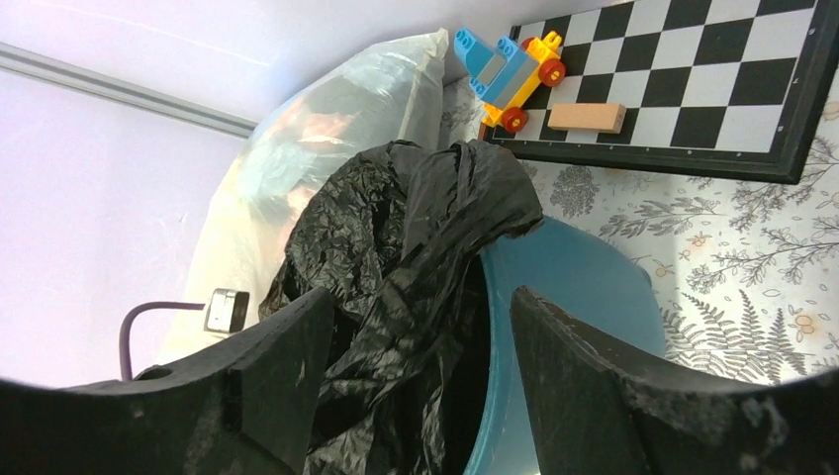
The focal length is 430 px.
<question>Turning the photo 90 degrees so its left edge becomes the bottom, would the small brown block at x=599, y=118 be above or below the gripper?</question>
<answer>above</answer>
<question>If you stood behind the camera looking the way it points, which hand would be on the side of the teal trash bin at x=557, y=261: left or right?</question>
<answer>right</answer>
